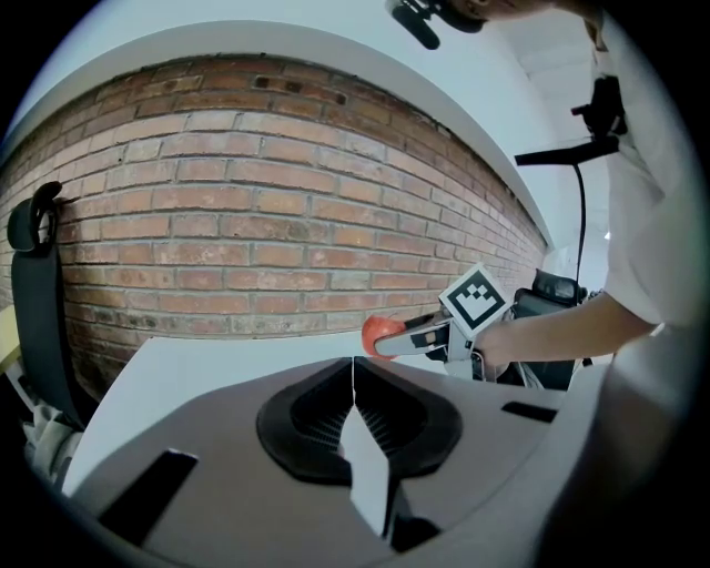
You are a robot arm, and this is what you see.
Q: Would you say the spot at pixel column 353, row 189 is behind the spot at pixel column 399, row 308, depth-wise, from the camera's view?
A: no
Q: Okay, the spot at pixel column 412, row 242 versus the spot at pixel column 489, row 353: which one's closer to the camera?
A: the spot at pixel column 489, row 353
Q: Which is at a greater distance from the camera, the spot at pixel column 224, row 325 or the spot at pixel column 433, row 291?
A: the spot at pixel column 433, row 291
Q: What's the depth to the spot at pixel column 444, row 193 in inches?
A: 19.5in
Q: Tell me how far it is between the spot at pixel column 224, row 325 and the spot at pixel column 412, row 242. Give it in inches.
A: 22.5in
Q: Work out how far the spot at pixel column 433, row 291 is from the spot at pixel column 489, row 353. Give it in inches.
A: 17.7in
